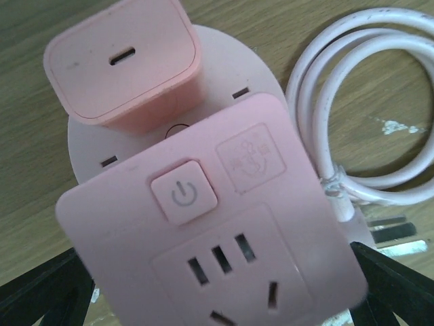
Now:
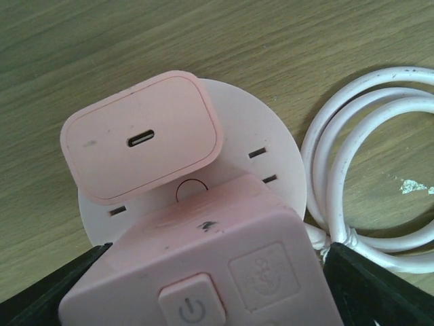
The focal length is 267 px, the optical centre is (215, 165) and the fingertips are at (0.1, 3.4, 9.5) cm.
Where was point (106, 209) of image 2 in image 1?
[98, 159]
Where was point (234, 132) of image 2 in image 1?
[218, 73]
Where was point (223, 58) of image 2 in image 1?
[202, 13]
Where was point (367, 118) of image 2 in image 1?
[346, 56]
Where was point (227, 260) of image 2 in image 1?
[214, 145]
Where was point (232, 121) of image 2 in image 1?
[214, 63]
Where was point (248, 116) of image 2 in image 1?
[229, 58]
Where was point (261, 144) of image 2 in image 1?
[244, 84]
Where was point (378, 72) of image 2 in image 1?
[353, 14]
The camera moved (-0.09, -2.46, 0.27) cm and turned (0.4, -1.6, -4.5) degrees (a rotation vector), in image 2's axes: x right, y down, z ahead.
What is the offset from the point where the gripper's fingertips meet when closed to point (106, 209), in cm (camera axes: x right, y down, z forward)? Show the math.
In image 1: (98, 159)
Lens distortion: small
Without the rotation = (98, 159) rotated by (-0.4, 1.6, 4.5) degrees = (108, 152)
Parallax in y = 152 - 209 = -57 px
Pixels from centre = 152 - 165 = -13 px
Depth = (focal length * move down - pixels from centre * move ahead) / parallax = (267 * (-2.46) - (-13) * 0.27) / (-57) = (-656.82 - (-3.51)) / (-57) = -653.31 / (-57) = 11.5 cm
Right of the camera = (x - centre x) * depth / focal length = (106 - 215) * 11.5 / 267 = -4.7 cm
Down from the camera = (y - centre y) * depth / focal length = (209 - 165) * 11.5 / 267 = 1.9 cm
From the fingertips = (right, down, depth) - fingertips = (-4.7, 1.9, 11.5) - (0.1, 3.4, 9.5) = (-4.8, -1.5, 2.0) cm
Is that point where the fingertips would close? no
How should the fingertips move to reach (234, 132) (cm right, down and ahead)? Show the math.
In image 1: (218, 73)
Lens distortion: small
Without the rotation = (218, 73) rotated by (-0.4, 1.6, 4.5) degrees = (233, 76)
Parallax in y = 76 - 132 = -56 px
Pixels from centre = 76 - 165 = -89 px
Depth = (focal length * move down - pixels from centre * move ahead) / parallax = (267 * (-2.46) - (-89) * 0.27) / (-56) = (-656.82 - (-24.03)) / (-56) = -632.79 / (-56) = 11.3 cm
Right of the camera = (x - centre x) * depth / focal length = (234 - 215) * 11.3 / 267 = 0.8 cm
Down from the camera = (y - centre y) * depth / focal length = (132 - 165) * 11.3 / 267 = -1.4 cm
From the fingertips = (right, down, depth) - fingertips = (0.8, -1.4, 11.3) - (0.1, 3.4, 9.5) = (0.7, -4.8, 1.8) cm
Is that point where the fingertips would close? no
